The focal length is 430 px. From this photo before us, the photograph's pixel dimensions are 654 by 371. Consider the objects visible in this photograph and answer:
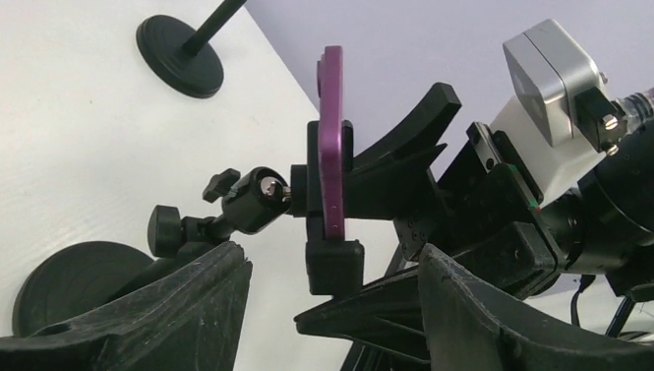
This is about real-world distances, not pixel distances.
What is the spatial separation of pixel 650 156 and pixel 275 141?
475 millimetres

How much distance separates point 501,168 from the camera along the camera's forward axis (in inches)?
8.16

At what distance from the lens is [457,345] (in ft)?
0.297

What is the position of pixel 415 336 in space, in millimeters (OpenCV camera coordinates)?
(47, 79, 220)

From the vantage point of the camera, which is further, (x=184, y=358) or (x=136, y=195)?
(x=136, y=195)

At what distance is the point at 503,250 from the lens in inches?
7.13

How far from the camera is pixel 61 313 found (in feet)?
0.962

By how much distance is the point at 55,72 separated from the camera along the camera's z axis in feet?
1.296

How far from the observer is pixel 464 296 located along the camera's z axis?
91 millimetres

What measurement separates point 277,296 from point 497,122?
1.055 ft

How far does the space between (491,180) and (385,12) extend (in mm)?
570

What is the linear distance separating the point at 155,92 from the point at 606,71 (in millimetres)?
629

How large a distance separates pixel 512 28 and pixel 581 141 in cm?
55.5

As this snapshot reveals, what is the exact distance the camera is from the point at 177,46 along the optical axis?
1.722 ft

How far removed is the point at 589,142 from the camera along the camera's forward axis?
6.71 inches

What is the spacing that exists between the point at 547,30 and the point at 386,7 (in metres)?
0.579

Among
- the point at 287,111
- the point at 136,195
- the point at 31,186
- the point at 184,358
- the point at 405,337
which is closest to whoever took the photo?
the point at 184,358

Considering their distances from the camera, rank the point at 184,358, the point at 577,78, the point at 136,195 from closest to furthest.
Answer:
the point at 184,358 → the point at 577,78 → the point at 136,195

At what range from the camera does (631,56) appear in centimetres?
60.6

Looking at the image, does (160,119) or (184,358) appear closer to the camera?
(184,358)

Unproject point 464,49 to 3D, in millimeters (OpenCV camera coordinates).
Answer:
(222, -218, 683)

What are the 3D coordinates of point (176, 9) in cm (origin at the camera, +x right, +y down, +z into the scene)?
(-20.1, -23.6, 58.8)

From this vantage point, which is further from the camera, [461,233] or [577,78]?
[461,233]
